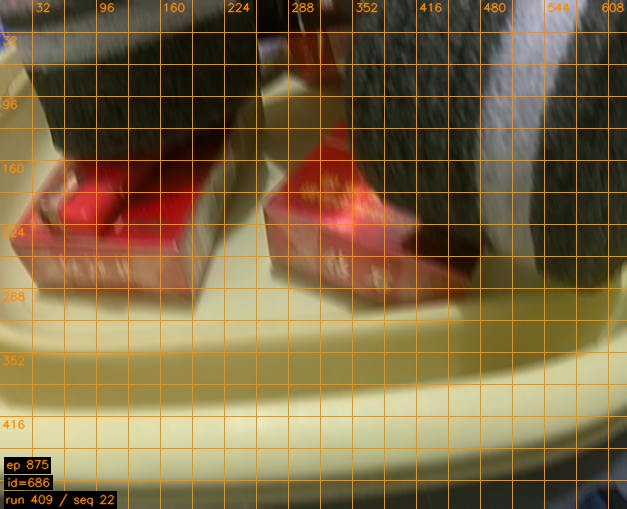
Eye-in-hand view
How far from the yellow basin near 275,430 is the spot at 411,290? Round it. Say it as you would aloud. Seven centimetres.
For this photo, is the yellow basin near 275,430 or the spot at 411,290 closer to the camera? The yellow basin near 275,430.
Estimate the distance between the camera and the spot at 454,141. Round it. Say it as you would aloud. Eight centimetres.
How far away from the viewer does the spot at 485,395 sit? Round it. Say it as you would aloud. Seven centimetres.
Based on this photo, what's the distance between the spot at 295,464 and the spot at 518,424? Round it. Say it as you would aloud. Three centimetres.
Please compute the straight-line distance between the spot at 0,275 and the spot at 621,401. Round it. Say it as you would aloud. Eighteen centimetres.
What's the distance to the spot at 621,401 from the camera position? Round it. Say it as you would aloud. Seven centimetres.
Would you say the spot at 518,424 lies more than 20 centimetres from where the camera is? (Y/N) N.
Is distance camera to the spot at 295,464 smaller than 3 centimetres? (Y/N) N.
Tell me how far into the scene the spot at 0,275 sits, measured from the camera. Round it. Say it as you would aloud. Fifteen centimetres.
